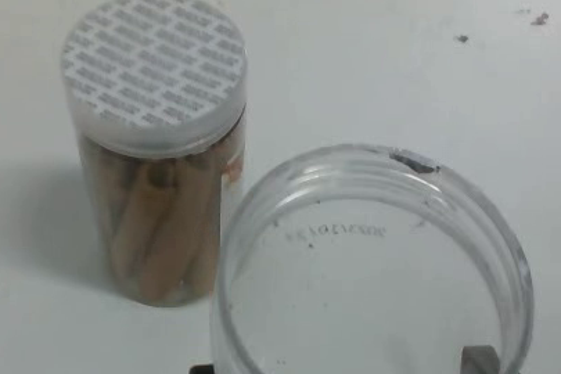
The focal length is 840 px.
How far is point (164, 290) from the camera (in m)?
0.365
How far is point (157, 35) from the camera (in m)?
0.292
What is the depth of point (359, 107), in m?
0.434
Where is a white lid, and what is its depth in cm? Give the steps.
Location: (151, 60)
Endpoints: (63, 75), (245, 75)
Span in the image = 245 - 63 = 182 px
Physical span: about 6.1 cm
Distance = focal length * physical span / span in the image = 840 * 6.1 / 182 = 28.2 cm
